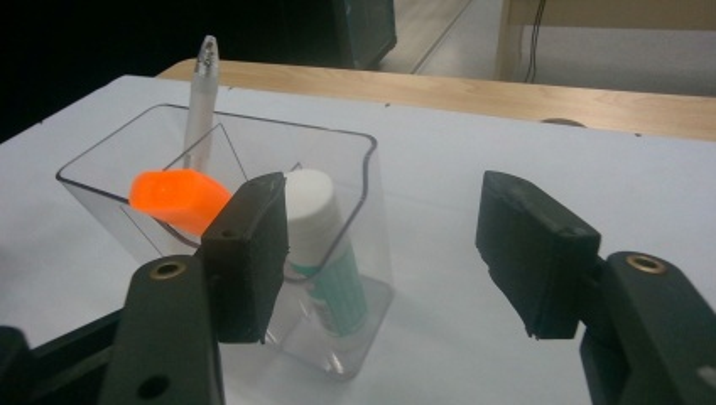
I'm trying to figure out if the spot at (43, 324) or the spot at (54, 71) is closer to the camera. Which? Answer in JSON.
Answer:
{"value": "spot at (43, 324)"}
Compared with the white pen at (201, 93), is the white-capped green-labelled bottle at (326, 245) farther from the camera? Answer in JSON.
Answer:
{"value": false}
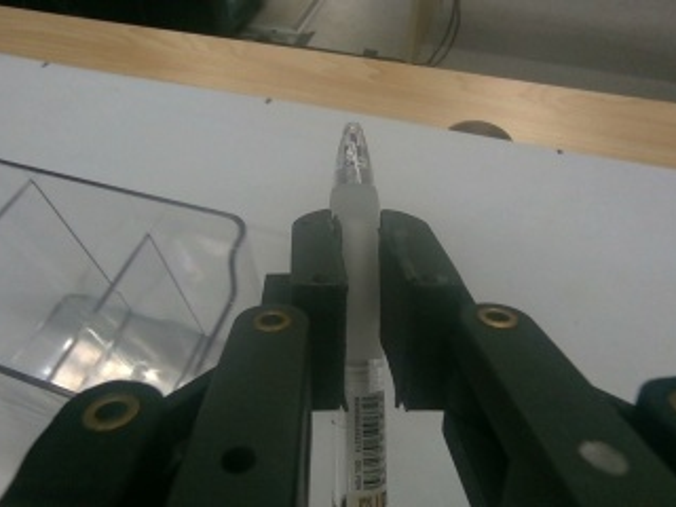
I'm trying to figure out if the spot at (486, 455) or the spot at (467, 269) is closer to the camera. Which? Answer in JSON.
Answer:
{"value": "spot at (486, 455)"}
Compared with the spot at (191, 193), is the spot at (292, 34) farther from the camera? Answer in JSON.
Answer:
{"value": true}
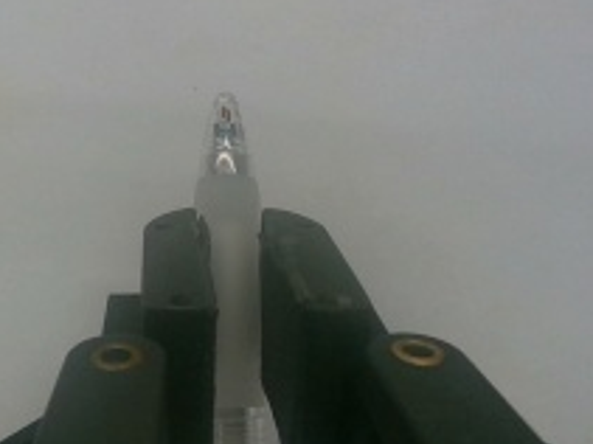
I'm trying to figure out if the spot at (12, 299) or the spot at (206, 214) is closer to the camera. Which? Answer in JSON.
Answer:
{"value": "spot at (206, 214)"}
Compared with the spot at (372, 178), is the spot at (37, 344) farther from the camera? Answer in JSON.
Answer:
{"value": false}
